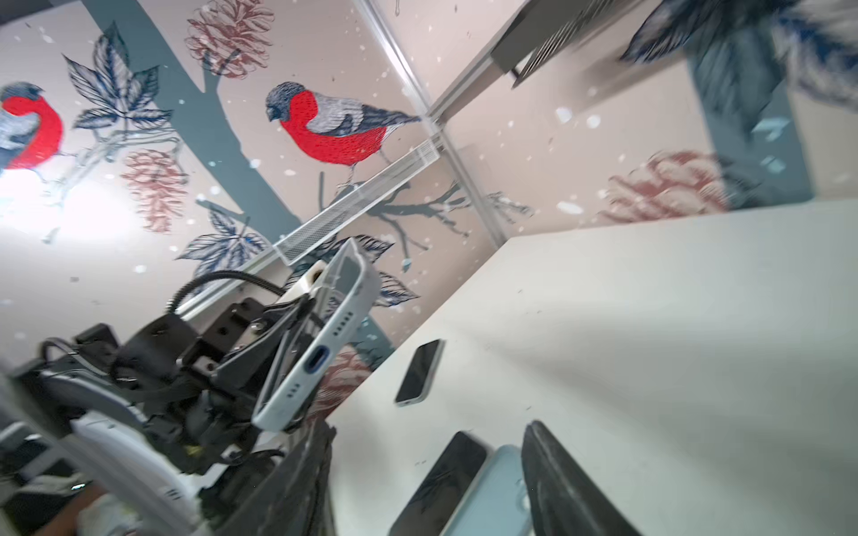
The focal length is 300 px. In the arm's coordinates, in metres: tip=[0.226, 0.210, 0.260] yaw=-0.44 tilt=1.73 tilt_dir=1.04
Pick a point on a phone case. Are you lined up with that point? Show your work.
Phone case: at (493, 512)
Where the gripper would land if lowered vertically: below the image
Offset right in the image ≈ -0.063 m
Offset up in the image ≈ 0.159 m
Image right, in the arm's axes = (cos(yaw), sin(yaw)) = (cos(-0.44), sin(-0.44)) = (0.905, -0.426)
Image up, in the arm's axes = (-sin(yaw), cos(yaw)) = (0.426, 0.905)
Move = offset right × image right + offset up × image up = -0.063 × (0.905, -0.426) + 0.159 × (0.426, 0.905) = (0.011, 0.171) m
Goal = tip + move = (0.226, 0.210) + (0.011, 0.171) = (0.237, 0.381) m
Distance to move = √(0.011² + 0.171²) = 0.171 m
Lined up (within 0.02 m)? 0.171 ≥ 0.02, so no
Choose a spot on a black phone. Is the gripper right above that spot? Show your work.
Black phone: at (427, 512)
Where the gripper would land if lowered vertically: below the image
Offset right in the image ≈ -0.143 m
Offset up in the image ≈ 0.189 m
Image right, in the arm's axes = (cos(yaw), sin(yaw)) = (cos(-0.44), sin(-0.44)) = (0.905, -0.426)
Image up, in the arm's axes = (-sin(yaw), cos(yaw)) = (0.426, 0.905)
Move = offset right × image right + offset up × image up = -0.143 × (0.905, -0.426) + 0.189 × (0.426, 0.905) = (-0.049, 0.232) m
Goal = tip + move = (0.226, 0.210) + (-0.049, 0.232) = (0.177, 0.442) m
Distance to move = √((-0.049)² + 0.232²) = 0.237 m
Lined up (within 0.02 m)? 0.237 ≥ 0.02, so no
